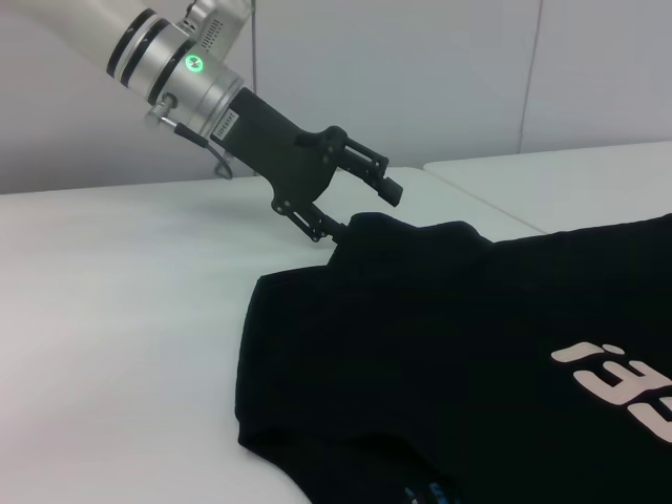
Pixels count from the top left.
Camera-to-point at (438,74) range (mm)? 823 millimetres
how far away is the point at (626,469) from the camera in this shot
Give it in mm. 312 millimetres
How far away does the point at (276,477) sit from the point where this was shot (mm)? 302 millimetres
So how far away from us is the point at (497,249) in this picture (mm)? 544 millimetres
The point at (408,401) from the point at (497,249), distance (mm)? 228 millimetres
